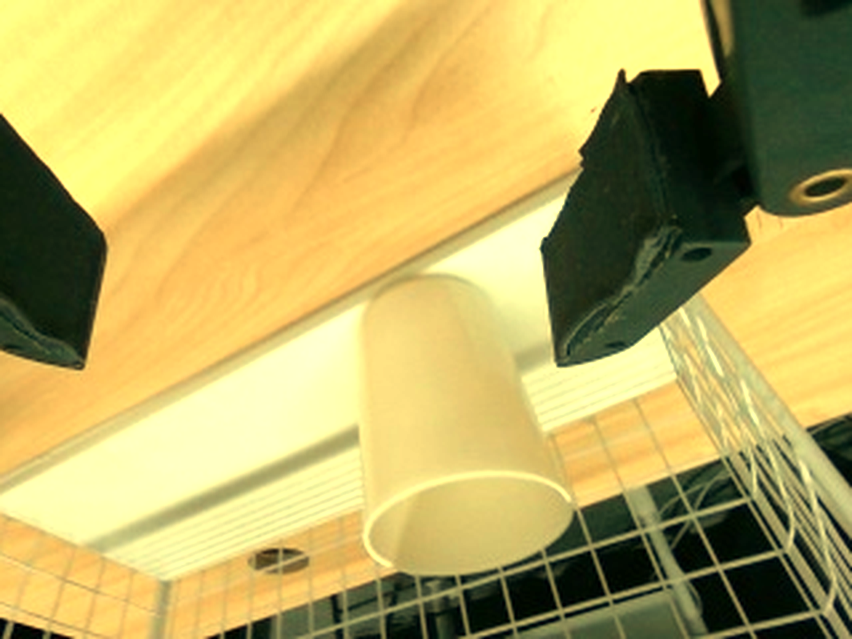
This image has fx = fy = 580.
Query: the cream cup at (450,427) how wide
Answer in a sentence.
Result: The breadth of the cream cup at (450,427) is about 0.063 m.
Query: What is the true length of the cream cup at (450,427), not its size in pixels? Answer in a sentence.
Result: Taking its longest dimension, the cream cup at (450,427) measures about 0.115 m.
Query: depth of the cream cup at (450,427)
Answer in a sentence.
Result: The distance from the camera to the cream cup at (450,427) is 0.192 m.
